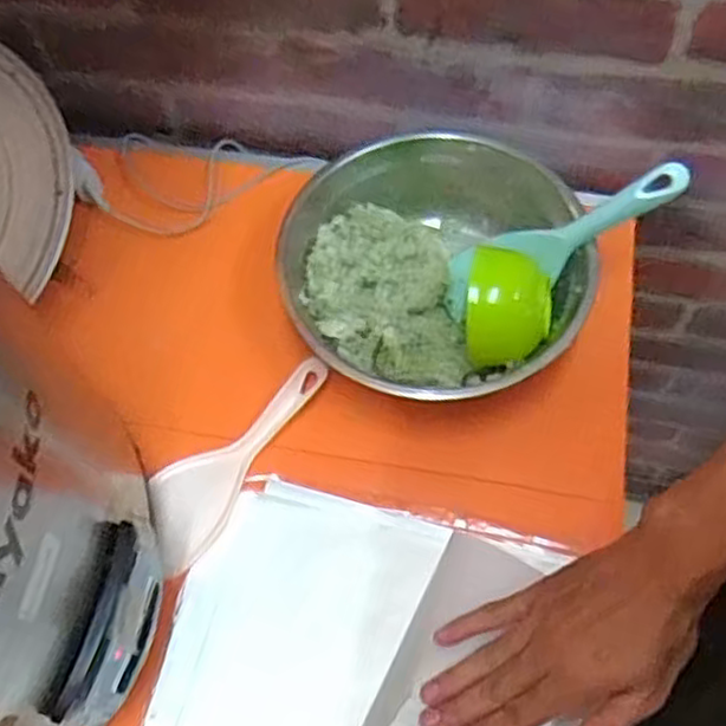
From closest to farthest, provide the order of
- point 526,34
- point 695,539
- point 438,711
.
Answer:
1. point 695,539
2. point 438,711
3. point 526,34

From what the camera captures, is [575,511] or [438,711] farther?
[575,511]

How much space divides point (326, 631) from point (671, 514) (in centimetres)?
24.5

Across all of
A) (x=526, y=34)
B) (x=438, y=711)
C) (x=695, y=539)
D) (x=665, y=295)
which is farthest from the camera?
(x=665, y=295)

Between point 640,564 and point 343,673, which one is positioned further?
point 343,673

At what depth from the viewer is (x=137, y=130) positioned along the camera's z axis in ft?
2.58

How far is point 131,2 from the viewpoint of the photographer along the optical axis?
649 millimetres

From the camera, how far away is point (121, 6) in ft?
2.15

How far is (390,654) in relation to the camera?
549 millimetres

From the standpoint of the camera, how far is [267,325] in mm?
724

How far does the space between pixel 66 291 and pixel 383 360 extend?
288mm

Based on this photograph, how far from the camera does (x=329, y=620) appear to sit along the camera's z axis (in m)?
0.56

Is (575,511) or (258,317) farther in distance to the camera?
(258,317)

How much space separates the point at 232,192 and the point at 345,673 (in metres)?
0.42

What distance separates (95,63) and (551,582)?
57.4 centimetres

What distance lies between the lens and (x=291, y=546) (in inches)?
22.81

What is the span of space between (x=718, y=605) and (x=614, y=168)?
0.41 m

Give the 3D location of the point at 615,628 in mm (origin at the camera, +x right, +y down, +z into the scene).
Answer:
(139, 146, 444)

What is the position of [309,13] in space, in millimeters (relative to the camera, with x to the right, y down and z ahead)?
(-41, -268, 629)

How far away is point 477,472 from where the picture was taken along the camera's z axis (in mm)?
600

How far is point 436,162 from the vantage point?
2.164 feet

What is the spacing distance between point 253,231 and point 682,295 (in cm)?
45.8

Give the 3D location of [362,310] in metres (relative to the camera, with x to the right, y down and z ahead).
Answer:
(0.000, -0.040, 0.616)
